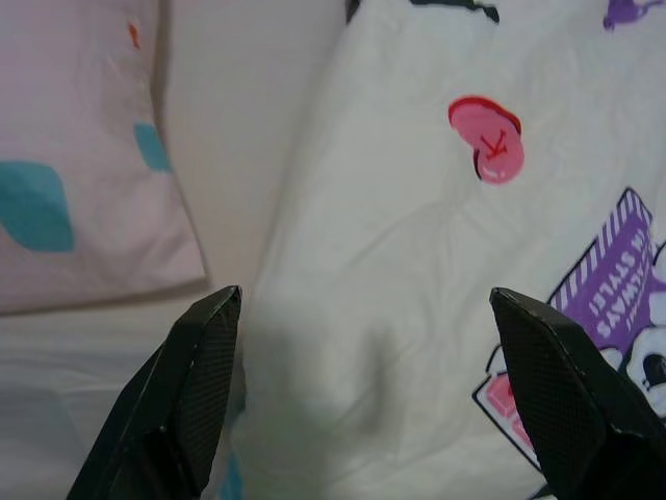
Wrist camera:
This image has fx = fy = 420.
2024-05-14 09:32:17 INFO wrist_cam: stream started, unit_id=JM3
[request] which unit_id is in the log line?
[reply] unit_id is JM3
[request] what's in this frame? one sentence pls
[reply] A wrist-camera view of two dark gripper fingers over white bedding with colorful cartoon prints, next to a pale pink fabric item with teal patches.
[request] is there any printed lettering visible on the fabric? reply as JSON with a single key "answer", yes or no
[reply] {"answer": "yes"}
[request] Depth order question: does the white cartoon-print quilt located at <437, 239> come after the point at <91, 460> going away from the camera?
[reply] Yes
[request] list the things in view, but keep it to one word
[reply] bedding
